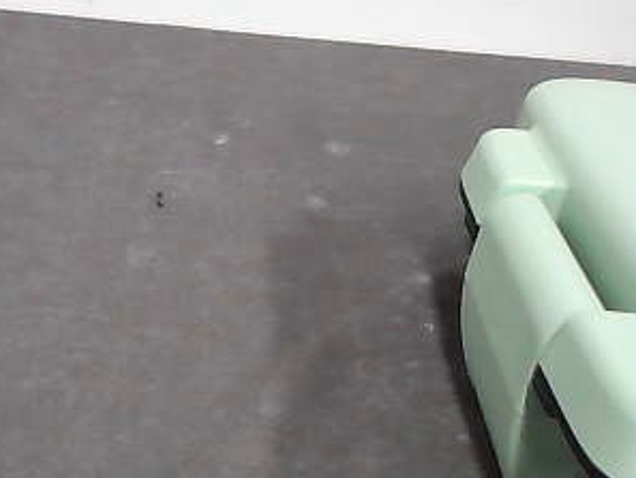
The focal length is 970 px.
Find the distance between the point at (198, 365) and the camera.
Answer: about 0.344 metres
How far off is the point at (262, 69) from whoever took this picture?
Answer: about 0.631 metres
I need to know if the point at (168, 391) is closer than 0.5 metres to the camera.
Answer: yes
